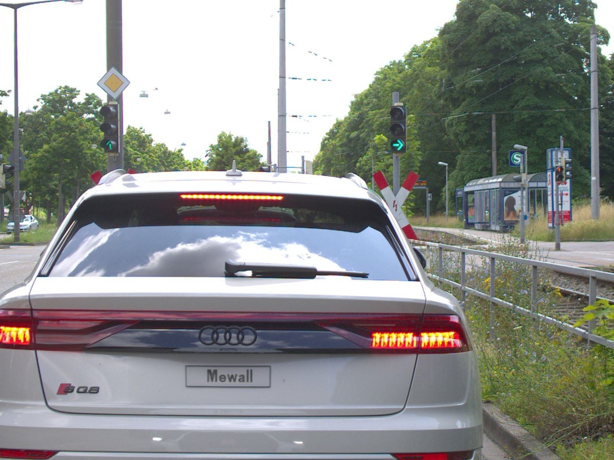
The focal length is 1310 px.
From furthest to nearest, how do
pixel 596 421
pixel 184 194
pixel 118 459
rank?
pixel 596 421 → pixel 184 194 → pixel 118 459

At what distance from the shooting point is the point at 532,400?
327 inches

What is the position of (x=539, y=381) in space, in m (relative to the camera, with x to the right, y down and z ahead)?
(1.39, 0.90, 7.86)

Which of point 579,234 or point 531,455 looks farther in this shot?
point 579,234

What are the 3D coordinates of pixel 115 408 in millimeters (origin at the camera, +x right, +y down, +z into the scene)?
(-655, 608, 4497)

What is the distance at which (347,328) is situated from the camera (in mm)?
4571

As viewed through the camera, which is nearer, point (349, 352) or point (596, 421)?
point (349, 352)

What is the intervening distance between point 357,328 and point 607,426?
11.9ft

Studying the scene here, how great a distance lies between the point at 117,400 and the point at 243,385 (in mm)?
443

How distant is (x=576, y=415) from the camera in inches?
307

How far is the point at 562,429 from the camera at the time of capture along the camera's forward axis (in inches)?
322

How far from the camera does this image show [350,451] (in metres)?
4.48

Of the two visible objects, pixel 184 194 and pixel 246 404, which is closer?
pixel 246 404

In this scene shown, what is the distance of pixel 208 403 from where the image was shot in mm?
4521

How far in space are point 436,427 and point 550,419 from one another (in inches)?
143

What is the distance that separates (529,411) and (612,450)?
0.92 metres

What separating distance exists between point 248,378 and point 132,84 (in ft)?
59.5

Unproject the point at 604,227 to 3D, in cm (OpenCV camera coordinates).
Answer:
(1168, -11, 5174)

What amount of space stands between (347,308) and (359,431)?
1.40ft

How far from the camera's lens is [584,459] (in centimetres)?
736

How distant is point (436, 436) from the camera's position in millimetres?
4563

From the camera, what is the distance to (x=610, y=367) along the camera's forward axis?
8.41 m

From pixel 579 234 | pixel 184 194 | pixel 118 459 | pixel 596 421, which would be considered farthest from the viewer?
pixel 579 234
